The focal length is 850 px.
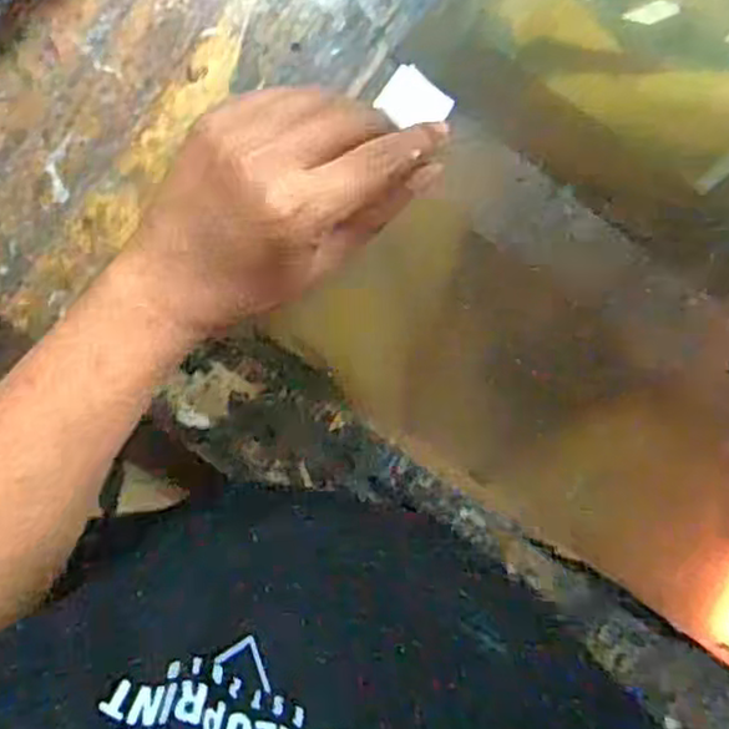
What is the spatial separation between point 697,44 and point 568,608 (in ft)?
1.81

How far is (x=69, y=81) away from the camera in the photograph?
453 millimetres

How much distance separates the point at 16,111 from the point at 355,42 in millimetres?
194

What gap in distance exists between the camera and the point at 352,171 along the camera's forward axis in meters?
0.34

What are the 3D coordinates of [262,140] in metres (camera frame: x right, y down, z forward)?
(-0.042, -0.090, 0.332)

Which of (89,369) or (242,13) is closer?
(89,369)

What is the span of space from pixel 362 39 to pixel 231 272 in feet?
0.63

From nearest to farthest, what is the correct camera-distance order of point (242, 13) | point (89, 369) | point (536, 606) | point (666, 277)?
point (89, 369) → point (242, 13) → point (536, 606) → point (666, 277)

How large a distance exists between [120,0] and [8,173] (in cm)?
11.6

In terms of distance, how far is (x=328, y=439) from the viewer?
491 millimetres

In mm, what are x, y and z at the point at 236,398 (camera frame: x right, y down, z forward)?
(-75, 18, 485)

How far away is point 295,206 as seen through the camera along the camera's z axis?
0.33 m

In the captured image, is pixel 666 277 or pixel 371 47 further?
pixel 666 277

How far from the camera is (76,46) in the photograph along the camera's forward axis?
45.1cm

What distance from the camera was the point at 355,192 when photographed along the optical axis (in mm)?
339

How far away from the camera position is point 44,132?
1.494 feet

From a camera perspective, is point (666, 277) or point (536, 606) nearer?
point (536, 606)

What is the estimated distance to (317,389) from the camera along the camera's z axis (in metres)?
0.49

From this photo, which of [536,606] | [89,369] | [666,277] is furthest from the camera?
[666,277]

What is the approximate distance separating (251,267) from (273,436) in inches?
6.32

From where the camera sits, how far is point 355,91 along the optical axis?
47.3 cm

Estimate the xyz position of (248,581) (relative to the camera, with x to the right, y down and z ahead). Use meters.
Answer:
(-0.067, 0.121, 0.488)

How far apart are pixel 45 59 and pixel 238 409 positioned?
22.5 cm
